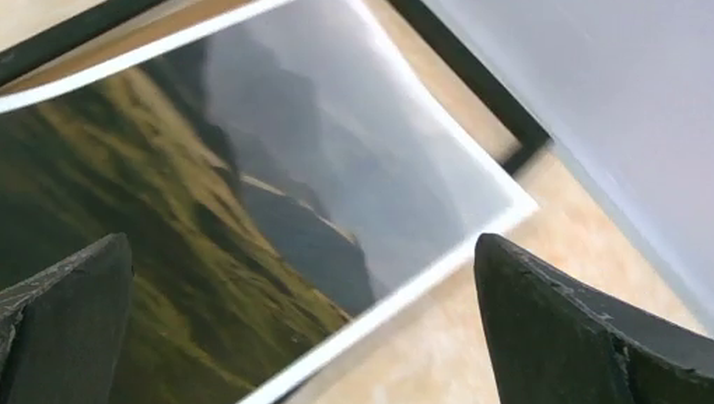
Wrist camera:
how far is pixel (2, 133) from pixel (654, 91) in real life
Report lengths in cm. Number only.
51.9
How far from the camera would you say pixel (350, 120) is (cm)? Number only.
53.7
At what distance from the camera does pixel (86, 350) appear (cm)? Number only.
11.5
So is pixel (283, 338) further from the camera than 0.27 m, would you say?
Yes
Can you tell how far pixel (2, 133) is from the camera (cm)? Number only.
43.0
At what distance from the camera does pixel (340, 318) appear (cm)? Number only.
45.6
